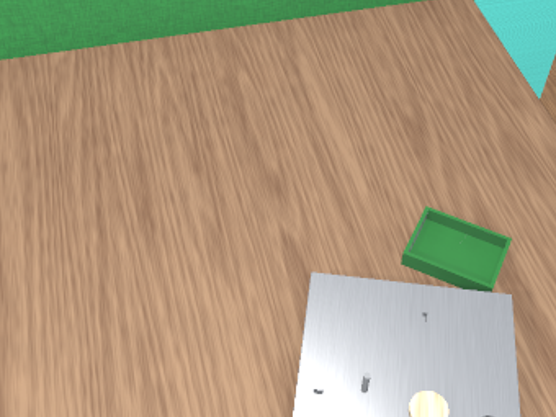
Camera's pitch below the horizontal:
51 degrees
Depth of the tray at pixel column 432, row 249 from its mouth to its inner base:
1.8 centimeters
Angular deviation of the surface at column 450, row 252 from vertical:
90 degrees
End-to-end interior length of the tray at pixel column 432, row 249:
9.8 centimeters
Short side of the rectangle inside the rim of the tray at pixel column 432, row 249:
6.9 centimeters
